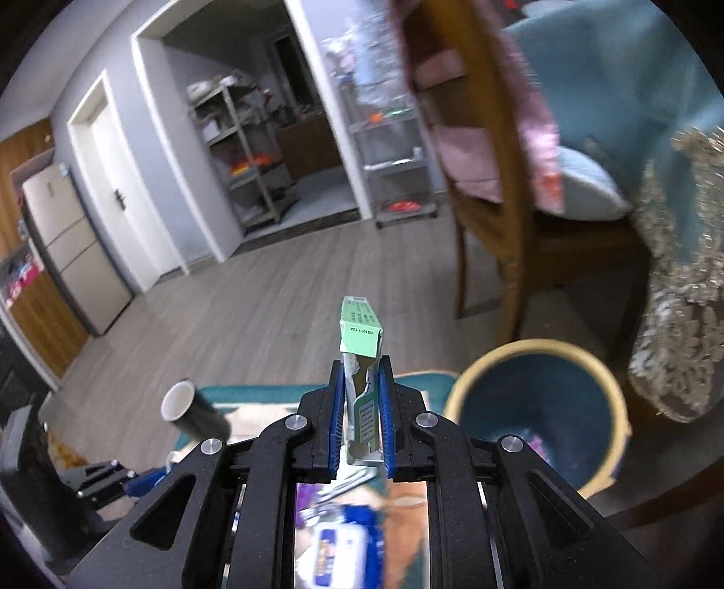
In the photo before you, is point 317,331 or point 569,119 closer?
point 569,119

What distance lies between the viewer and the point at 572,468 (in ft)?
1.044

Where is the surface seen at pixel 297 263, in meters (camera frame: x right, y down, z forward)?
(-0.341, -0.185, 1.428)

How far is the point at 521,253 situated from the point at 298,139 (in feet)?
11.008

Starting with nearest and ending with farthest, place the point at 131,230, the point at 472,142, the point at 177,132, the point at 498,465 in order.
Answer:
the point at 498,465
the point at 472,142
the point at 177,132
the point at 131,230

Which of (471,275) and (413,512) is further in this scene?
(471,275)

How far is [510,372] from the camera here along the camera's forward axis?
38.5cm

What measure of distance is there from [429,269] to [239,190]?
6.303ft

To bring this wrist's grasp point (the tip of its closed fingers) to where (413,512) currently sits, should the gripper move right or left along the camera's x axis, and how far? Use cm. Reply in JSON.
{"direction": "right", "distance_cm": 6.0}

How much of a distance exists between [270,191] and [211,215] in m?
0.759

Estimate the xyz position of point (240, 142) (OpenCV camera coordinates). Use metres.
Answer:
(-1.170, -1.489, 2.160)

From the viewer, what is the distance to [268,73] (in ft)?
8.437

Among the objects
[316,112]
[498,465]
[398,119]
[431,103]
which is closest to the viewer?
[498,465]

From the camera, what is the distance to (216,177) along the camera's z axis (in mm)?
1849

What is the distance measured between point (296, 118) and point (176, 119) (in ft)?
6.463

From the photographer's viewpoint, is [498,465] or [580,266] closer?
[498,465]

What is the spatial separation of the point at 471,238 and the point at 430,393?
3.092 feet

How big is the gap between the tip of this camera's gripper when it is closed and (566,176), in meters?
0.271

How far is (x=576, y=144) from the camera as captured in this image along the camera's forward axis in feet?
0.958

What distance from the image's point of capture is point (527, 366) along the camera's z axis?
37.7 cm

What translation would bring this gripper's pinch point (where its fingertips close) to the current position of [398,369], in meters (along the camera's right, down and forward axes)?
(0.096, 0.153, 0.608)

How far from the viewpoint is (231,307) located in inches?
50.42

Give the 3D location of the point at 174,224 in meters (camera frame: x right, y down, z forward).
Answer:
(-1.441, -0.567, 1.720)

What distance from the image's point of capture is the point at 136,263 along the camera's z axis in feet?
6.765

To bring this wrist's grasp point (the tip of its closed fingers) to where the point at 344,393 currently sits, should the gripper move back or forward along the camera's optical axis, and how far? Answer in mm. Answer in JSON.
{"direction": "back", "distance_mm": 26}

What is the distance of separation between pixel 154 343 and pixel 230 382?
32.89 inches

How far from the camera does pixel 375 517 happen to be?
0.820 feet
